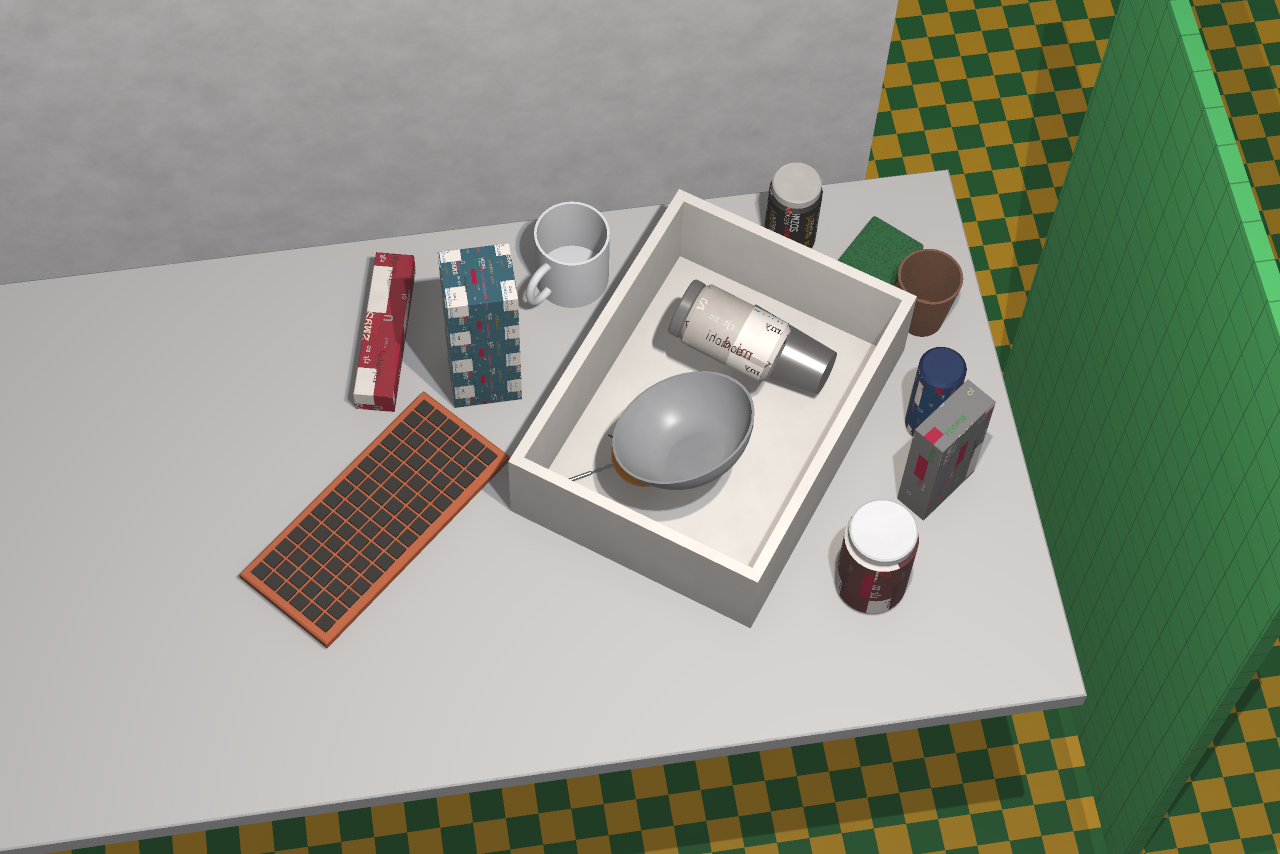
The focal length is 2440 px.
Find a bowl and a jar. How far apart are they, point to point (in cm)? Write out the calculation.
Bowl: pixel (684, 430), depth ≈ 269.1 cm
Jar: pixel (729, 330), depth ≈ 268.7 cm
Gap in the image plane ≈ 12.1 cm
Depth gap = 269.1 − 268.7 = 0.4 cm
Distance = √(gap in the image plane² + depth gap²) = √(12.1² + 0.4²) = 12.1 cm
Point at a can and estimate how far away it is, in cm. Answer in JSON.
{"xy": [934, 383], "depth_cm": 266.7}
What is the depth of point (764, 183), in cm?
349.0
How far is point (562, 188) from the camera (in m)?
3.42
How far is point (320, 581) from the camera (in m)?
2.66
